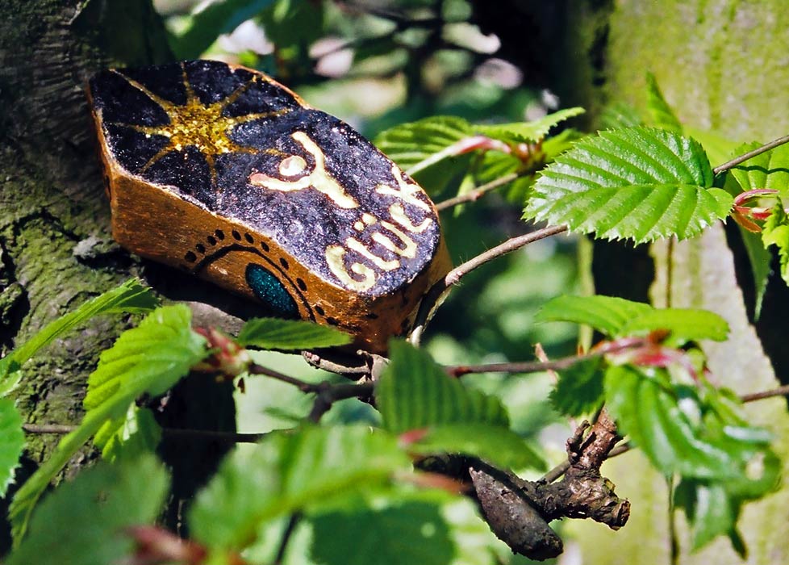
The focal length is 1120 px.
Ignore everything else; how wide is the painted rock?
4.6cm or so.
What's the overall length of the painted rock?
Around 9.0cm, longest side.
